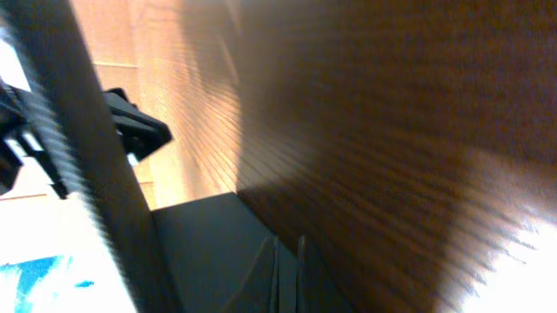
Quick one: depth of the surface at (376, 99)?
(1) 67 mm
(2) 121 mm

(2)

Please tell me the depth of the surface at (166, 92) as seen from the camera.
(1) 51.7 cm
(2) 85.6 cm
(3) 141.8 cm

(1)

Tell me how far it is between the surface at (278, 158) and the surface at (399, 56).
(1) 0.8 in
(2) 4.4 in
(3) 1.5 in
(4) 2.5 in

(2)

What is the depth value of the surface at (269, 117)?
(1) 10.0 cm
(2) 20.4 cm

(2)

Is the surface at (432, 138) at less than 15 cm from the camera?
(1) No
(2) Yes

(2)

